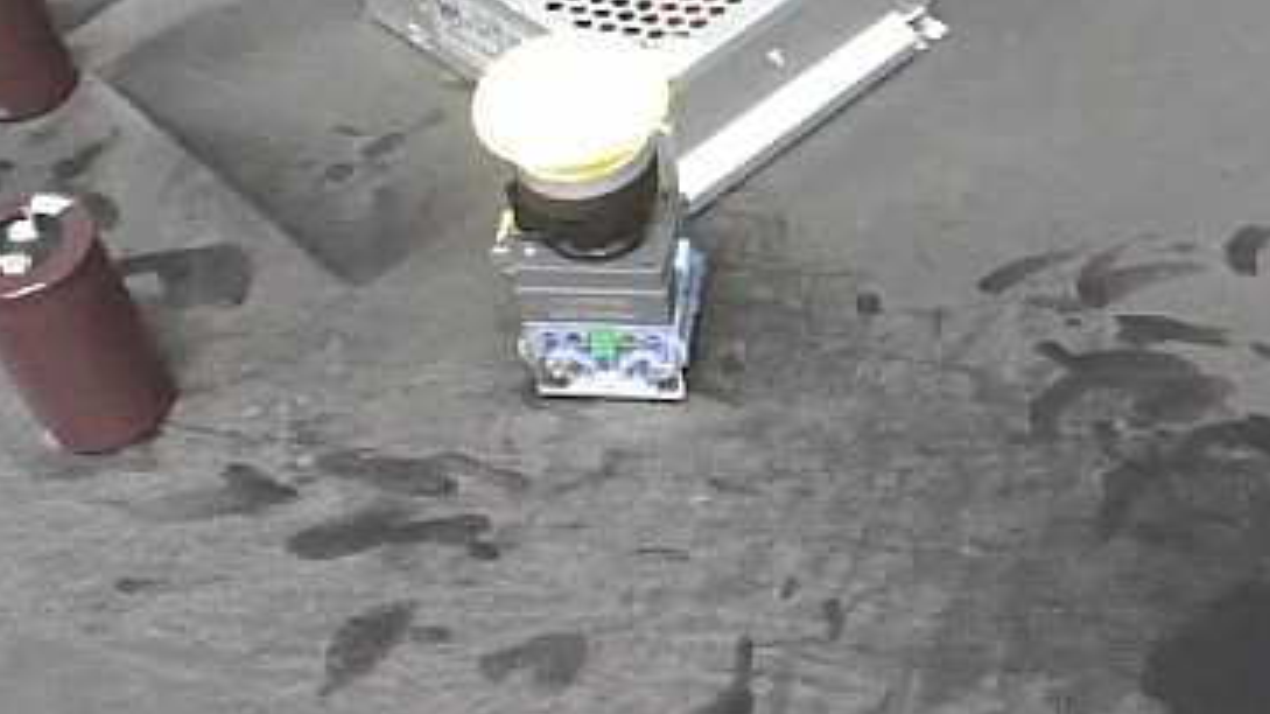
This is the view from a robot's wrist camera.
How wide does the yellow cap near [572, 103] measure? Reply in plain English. The yellow cap near [572, 103] is roughly 38 mm across.
